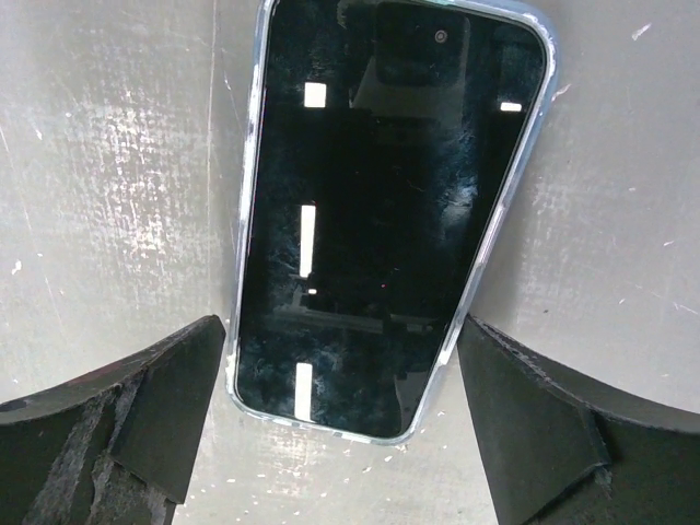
Checking the spot at pixel (229, 277) against the spot at pixel (148, 54), the farther from the camera turns out to be the spot at pixel (229, 277).
Along the camera's viewing axis, the spot at pixel (261, 339) is 0.153 m out.
Of the pair the spot at pixel (102, 133) and the spot at pixel (664, 34), the one farther out is the spot at pixel (102, 133).
The distance from the camera to the spot at pixel (348, 363) exceeds that to the spot at pixel (467, 259) by 0.021 m.
The spot at pixel (348, 363) lies at a distance from the spot at pixel (229, 277) of about 0.052 m.
The vector from the spot at pixel (664, 34) to the spot at pixel (102, 133) has a length of 0.159 m.
